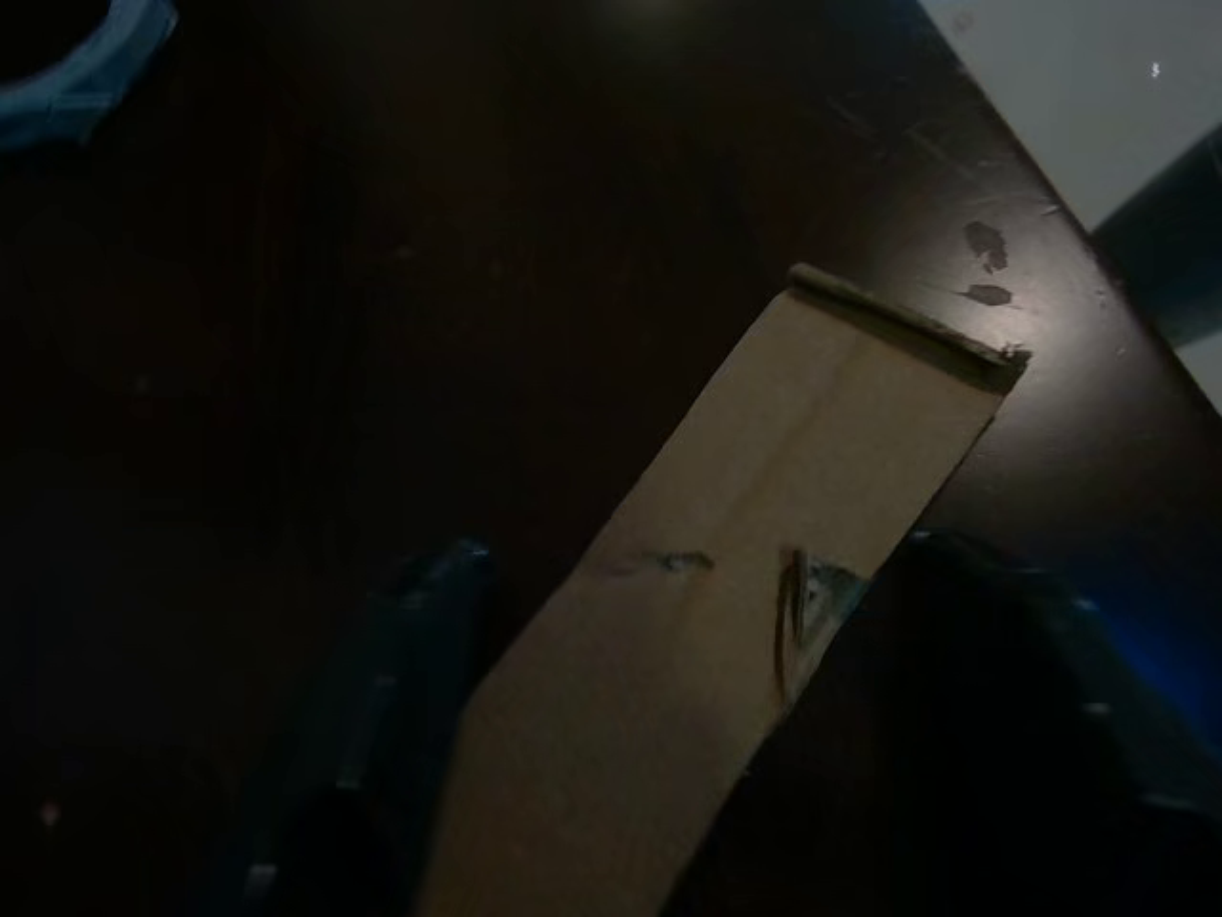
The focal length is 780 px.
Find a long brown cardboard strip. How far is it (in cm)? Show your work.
Position in the image: (613, 730)
Endpoints: (585, 557), (793, 696)
Span in the image = sqrt((793 - 585)^2 + (696 - 557)^2) = 250 px
Physical span: about 3.3 cm
Depth = focal length * physical span / span in the image = 780 * 3.3 / 250 = 10.3 cm
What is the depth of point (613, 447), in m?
0.119
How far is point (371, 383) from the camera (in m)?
0.128
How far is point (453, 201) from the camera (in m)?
0.142
